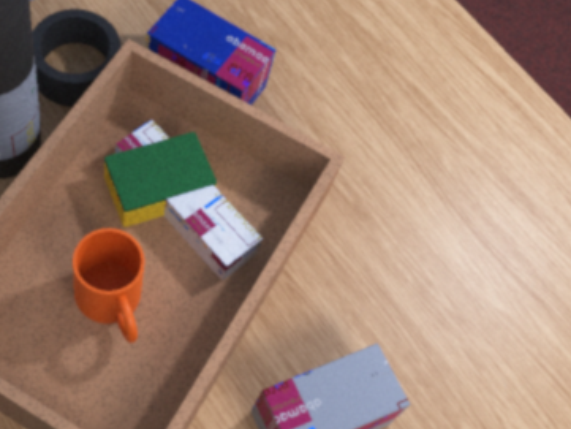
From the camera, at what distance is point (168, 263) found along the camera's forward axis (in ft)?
3.213

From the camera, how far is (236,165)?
3.428 ft

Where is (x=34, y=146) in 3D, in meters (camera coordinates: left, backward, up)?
(0.261, -0.981, 0.070)

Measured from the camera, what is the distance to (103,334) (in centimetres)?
93.4

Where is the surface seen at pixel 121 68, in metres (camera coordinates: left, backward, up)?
(0.173, -1.000, 0.153)

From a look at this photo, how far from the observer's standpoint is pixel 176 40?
3.343 ft

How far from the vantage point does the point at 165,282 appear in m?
0.969

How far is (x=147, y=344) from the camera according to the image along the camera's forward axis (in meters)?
0.938

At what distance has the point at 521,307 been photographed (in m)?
1.031

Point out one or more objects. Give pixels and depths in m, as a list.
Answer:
- box (212, 49): 1.021 m

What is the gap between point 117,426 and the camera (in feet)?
2.943
